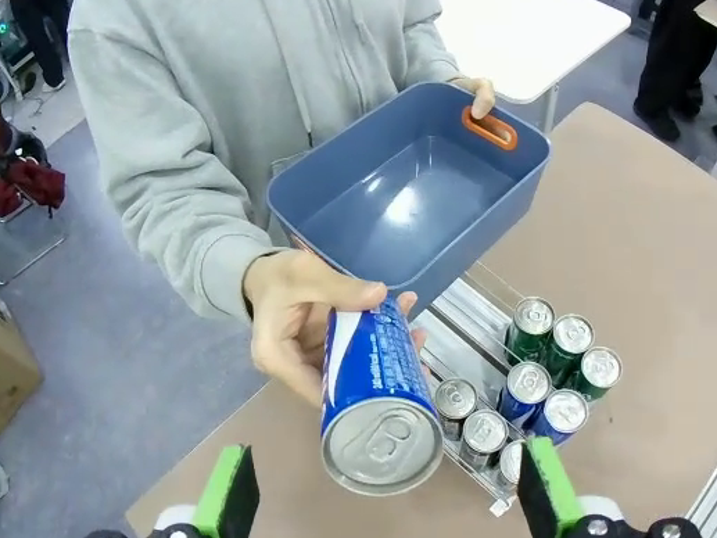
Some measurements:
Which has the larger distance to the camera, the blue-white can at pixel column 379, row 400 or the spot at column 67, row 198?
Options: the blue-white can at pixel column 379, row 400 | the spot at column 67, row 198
the spot at column 67, row 198
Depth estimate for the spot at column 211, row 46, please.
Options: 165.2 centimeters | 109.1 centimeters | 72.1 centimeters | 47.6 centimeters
47.6 centimeters
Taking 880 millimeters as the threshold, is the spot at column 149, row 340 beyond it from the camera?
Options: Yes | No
Yes
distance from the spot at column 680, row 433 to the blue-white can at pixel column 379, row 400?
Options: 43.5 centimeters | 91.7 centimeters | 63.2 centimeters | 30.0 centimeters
63.2 centimeters
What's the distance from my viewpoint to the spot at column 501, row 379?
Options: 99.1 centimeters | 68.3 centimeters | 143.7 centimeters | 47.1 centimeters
68.3 centimeters
